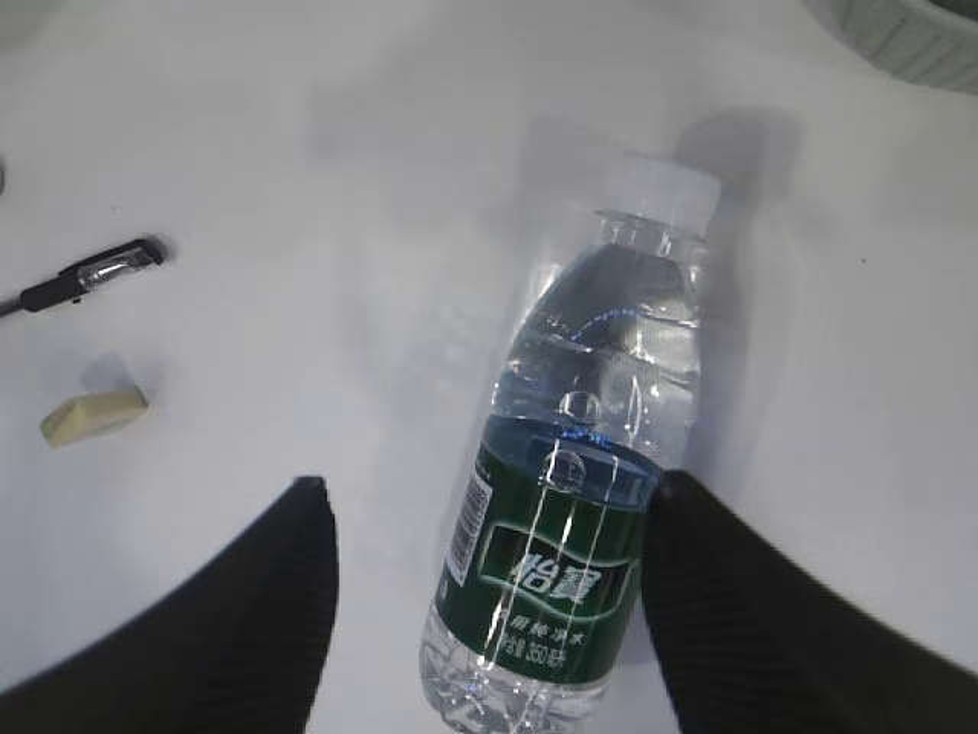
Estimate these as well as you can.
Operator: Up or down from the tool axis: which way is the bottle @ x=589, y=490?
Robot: Go down.
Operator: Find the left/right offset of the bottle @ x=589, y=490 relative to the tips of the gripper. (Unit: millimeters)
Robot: It comes to 30 millimetres to the right.
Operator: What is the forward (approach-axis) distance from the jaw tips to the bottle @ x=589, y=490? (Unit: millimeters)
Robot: Still 69 millimetres.
